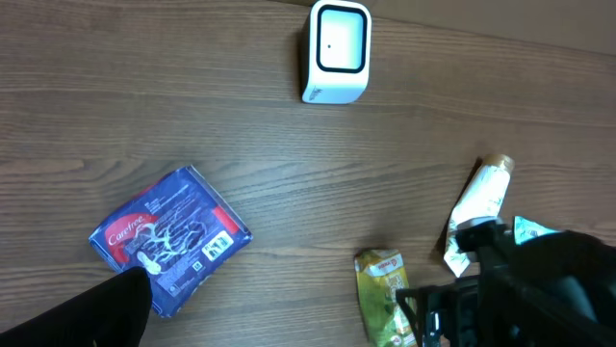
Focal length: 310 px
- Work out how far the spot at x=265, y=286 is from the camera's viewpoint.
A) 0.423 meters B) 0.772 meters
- A
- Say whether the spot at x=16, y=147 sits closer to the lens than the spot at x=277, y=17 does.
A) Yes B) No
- A
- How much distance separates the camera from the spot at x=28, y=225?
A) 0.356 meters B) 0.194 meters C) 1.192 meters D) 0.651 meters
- A
